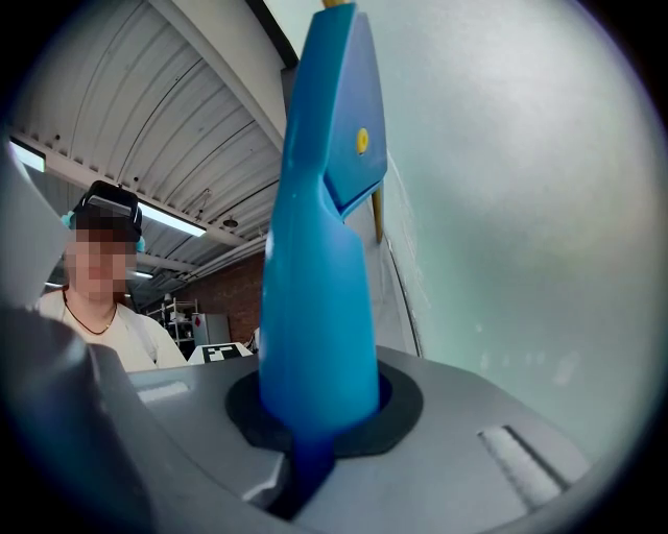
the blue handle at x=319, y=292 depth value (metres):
0.05
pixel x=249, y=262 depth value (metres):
2.81
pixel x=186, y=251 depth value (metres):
2.51
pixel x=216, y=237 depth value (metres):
2.24
